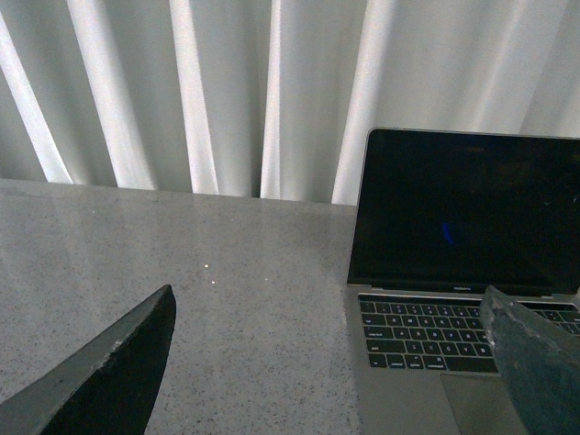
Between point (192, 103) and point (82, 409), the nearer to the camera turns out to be point (82, 409).
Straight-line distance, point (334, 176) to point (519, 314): 599mm.
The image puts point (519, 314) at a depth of 85mm.
